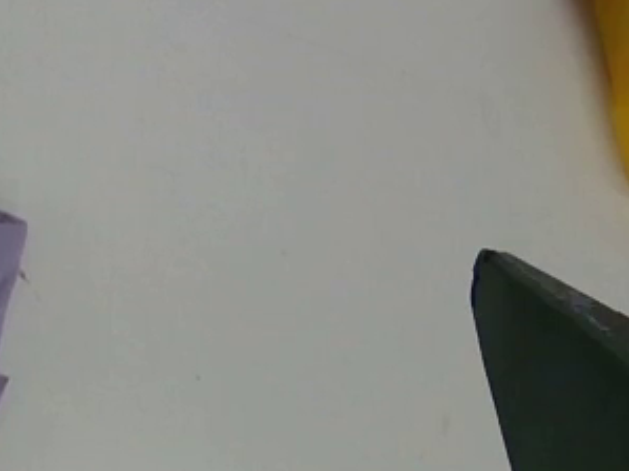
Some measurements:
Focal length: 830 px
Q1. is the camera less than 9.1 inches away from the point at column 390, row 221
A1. No

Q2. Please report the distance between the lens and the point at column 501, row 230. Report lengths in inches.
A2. 20.2 inches

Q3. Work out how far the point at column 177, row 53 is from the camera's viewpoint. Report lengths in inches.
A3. 16.6 inches

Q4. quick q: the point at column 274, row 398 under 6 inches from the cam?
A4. No

